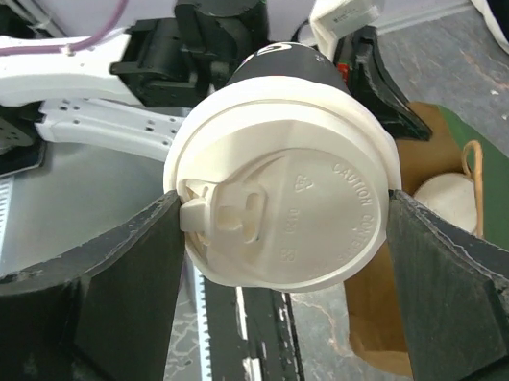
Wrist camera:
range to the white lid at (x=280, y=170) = 13.4 cm
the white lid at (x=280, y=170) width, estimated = 7.5 cm
